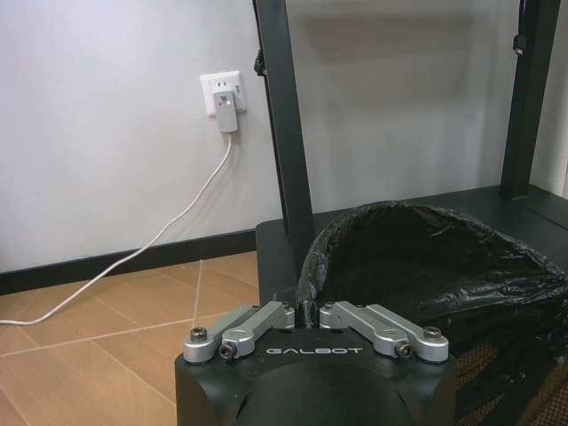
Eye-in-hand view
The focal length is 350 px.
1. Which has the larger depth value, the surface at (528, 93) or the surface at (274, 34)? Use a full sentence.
Comparing the surface at (274, 34) and the surface at (528, 93), the more distant object is the surface at (528, 93).
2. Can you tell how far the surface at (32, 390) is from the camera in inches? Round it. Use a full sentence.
The range from the camera to the surface at (32, 390) is 23 inches.
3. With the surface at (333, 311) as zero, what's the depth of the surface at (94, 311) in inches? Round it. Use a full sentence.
The offset in depth of the surface at (94, 311) relative to the surface at (333, 311) is 23 inches.
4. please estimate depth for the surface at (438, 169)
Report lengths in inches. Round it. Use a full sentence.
The distance from the camera to the surface at (438, 169) is 36 inches.
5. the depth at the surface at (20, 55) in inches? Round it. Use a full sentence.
Looking through the camera, the surface at (20, 55) is about 27 inches away.
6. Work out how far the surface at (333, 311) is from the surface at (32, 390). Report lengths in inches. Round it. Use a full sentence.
The segment joining the surface at (333, 311) and the surface at (32, 390) has a length of 25 inches.
